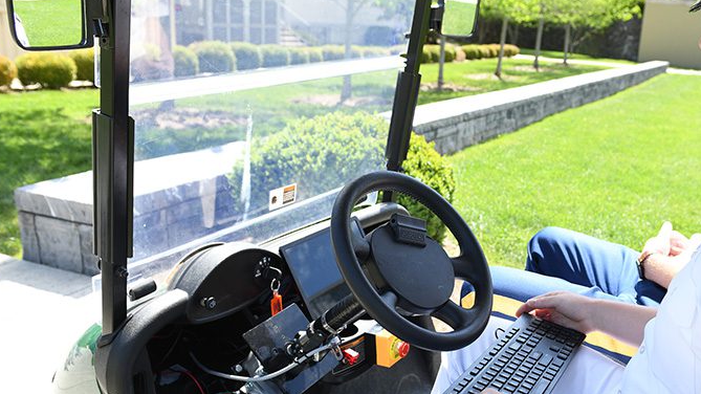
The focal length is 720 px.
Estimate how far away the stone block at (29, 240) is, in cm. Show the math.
Edges: (25, 212), (31, 261)
Physical size ≈ 30.2 cm
Apparent size = √((31 − 25)² + (261 − 212)²) = 49 px
Depth = focal length × physical size ÷ apparent size = 720 × 30.2 ÷ 49 = 443.8 cm
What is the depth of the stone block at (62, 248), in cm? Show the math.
Edges: (35, 217), (87, 272)
Physical size ≈ 45.8 cm
Apparent size = √((87 − 35)² + (272 − 217)²) = 76 px
Depth = focal length × physical size ÷ apparent size = 720 × 45.8 ÷ 76 = 433.9 cm
